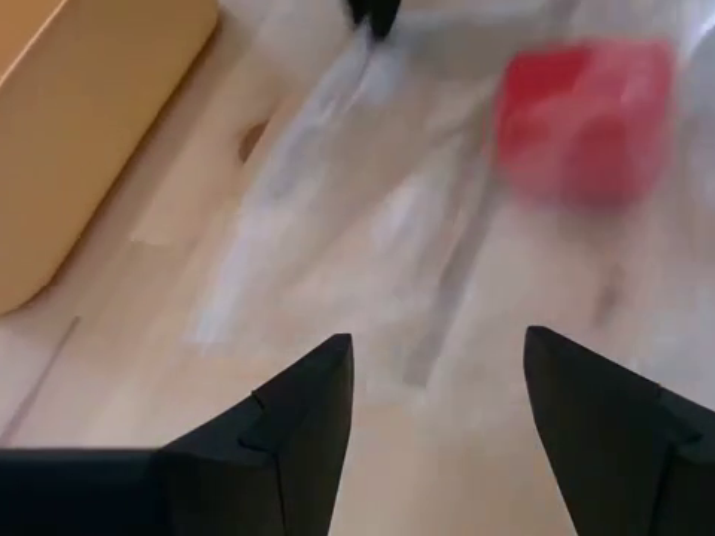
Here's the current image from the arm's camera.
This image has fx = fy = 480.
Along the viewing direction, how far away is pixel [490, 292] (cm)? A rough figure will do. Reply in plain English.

Depth: 19 cm.

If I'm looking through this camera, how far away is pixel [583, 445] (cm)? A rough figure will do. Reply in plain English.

The depth is 8 cm.

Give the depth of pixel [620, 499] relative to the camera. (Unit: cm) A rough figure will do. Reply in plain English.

Around 7 cm.

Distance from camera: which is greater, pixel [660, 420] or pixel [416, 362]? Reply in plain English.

I think pixel [416, 362].

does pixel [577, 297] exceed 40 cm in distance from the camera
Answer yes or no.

no

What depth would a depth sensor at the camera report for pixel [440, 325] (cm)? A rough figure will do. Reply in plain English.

Around 19 cm.

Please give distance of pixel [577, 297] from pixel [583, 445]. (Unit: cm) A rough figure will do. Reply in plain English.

It comes to 12 cm.

